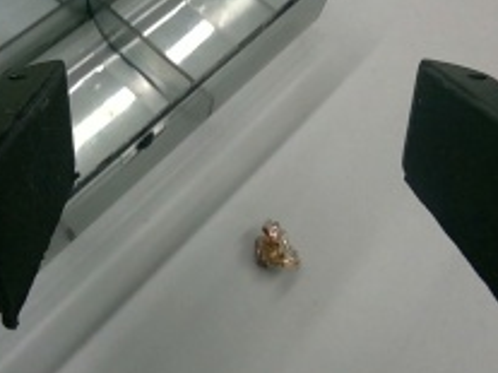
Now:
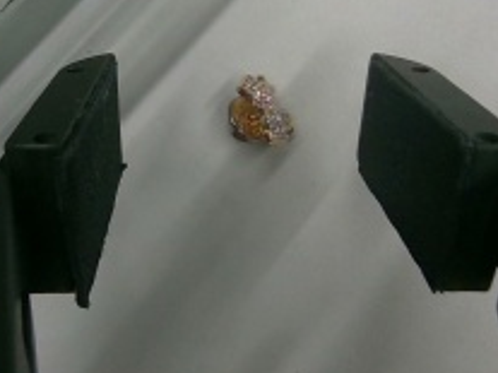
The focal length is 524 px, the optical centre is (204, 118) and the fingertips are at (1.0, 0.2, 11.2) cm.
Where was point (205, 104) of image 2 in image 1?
[236, 241]
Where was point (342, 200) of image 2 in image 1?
[338, 319]
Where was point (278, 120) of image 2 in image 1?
[290, 252]
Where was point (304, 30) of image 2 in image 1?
[306, 194]
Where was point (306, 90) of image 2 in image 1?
[308, 237]
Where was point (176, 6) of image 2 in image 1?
[218, 173]
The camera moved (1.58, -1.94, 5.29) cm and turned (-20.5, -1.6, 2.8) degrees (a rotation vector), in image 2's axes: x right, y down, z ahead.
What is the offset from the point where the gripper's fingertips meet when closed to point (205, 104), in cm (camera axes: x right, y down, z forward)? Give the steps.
Match in image 1: (236, 241)
Lens distortion: small
With the camera's turn undone = (236, 241) rotated by (20.5, 1.6, -2.8) degrees = (251, 49)
Shift in y = 49 - 104 = -55 px
Pixels from centre = 49 - 118 = -69 px
Depth = (focal length * move down - pixels from centre * move ahead) / shift = (524 * (-1.94) - (-69) * 5.29) / (-55) = (-1016.56 - (-365.01)) / (-55) = -651.55 / (-55) = 11.8 cm
Right of the camera = (x - centre x) * depth / focal length = (205 - 204) * 11.8 / 524 = 0.0 cm
Down from the camera = (y - centre y) * depth / focal length = (104 - 118) * 11.8 / 524 = -0.3 cm
From the fingertips = (right, down, depth) - fingertips = (0.0, -0.3, 11.8) - (1.0, 0.2, 11.2) = (-1.0, -0.5, 0.6) cm
Would the fingertips close on that exact spot? maybe
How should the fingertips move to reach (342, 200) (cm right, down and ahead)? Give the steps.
Match in image 1: (338, 319)
Lens distortion: small
With the camera's turn undone = (338, 319) rotated by (20.5, 1.6, -2.8) degrees = (349, 117)
Shift in y = 117 - 200 = -83 px
Pixels from centre = 117 - 118 = -1 px
Depth = (focal length * move down - pixels from centre * move ahead) / shift = (524 * (-1.94) - (-1) * 5.29) / (-83) = (-1016.56 - (-5.29)) / (-83) = -1011.27 / (-83) = 12.2 cm
Right of the camera = (x - centre x) * depth / focal length = (342 - 204) * 12.2 / 524 = 3.2 cm
Down from the camera = (y - centre y) * depth / focal length = (200 - 118) * 12.2 / 524 = 1.9 cm
From the fingertips = (right, down, depth) - fingertips = (3.2, 1.9, 12.2) - (1.0, 0.2, 11.2) = (2.2, 1.7, 1.0) cm
Would the fingertips close on that exact spot? no
